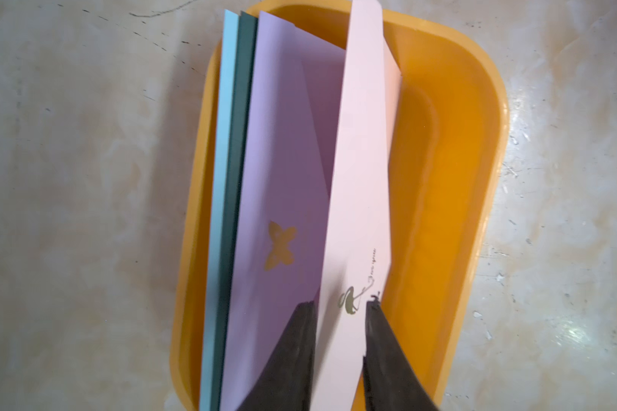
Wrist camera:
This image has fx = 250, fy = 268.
L/R of the dark green envelope at pixel (243, 114) w.r.t. gripper: Left
the lilac envelope at pixel (286, 133) left-right relation to gripper: Left
the storage box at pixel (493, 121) offset from gripper (L/R): 0.090 m to the right
the lilac envelope at pixel (286, 133) depth value: 0.135 m
Image up/down needed from the gripper's centerline for the lilac envelope at pixel (286, 133): Up
